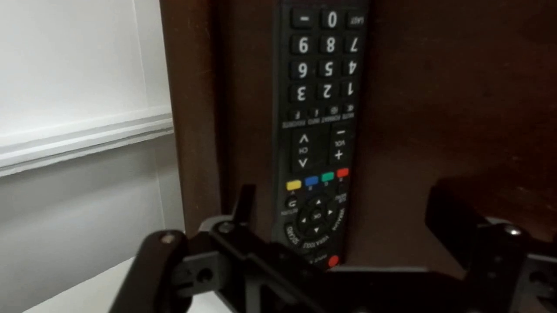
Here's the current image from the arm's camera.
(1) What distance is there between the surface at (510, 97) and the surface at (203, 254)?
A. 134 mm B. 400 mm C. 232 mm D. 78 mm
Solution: A
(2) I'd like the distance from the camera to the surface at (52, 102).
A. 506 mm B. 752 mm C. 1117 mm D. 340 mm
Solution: C
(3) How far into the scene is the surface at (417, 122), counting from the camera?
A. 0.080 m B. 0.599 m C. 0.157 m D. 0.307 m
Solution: C
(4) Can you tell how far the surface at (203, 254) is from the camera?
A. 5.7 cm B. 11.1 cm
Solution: B
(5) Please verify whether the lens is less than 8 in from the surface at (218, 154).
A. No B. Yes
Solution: A
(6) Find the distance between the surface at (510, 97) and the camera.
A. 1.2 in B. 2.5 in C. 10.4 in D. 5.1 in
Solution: D
